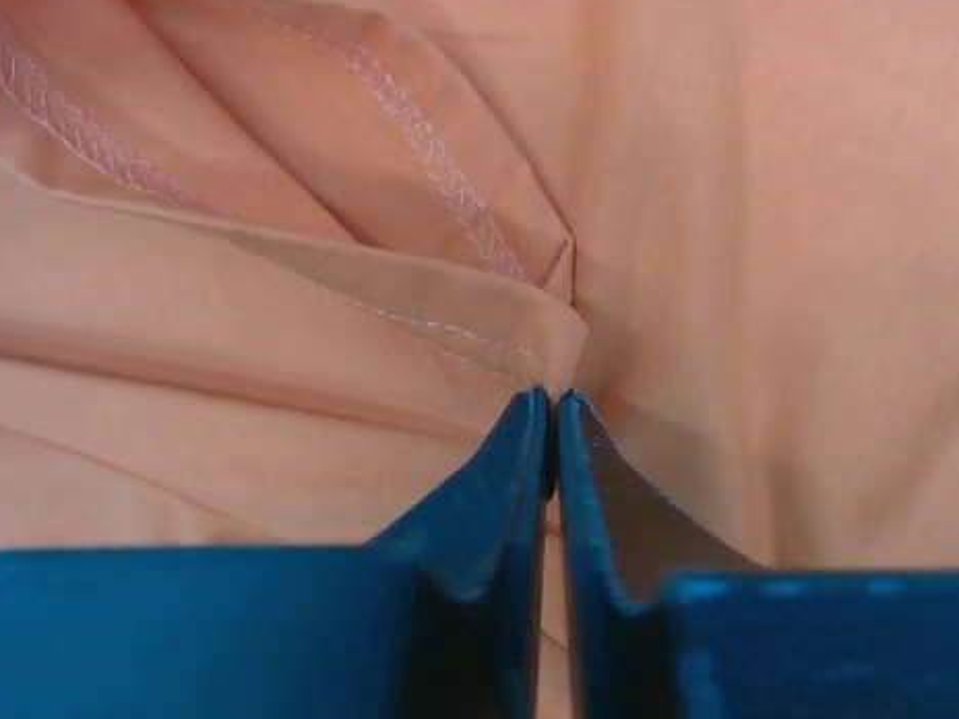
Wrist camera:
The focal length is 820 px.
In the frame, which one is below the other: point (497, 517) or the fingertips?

point (497, 517)

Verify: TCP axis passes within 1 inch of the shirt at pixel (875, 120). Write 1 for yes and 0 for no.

0

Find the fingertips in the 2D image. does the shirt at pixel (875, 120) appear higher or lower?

higher

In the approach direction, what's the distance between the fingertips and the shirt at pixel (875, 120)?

4.1 centimeters

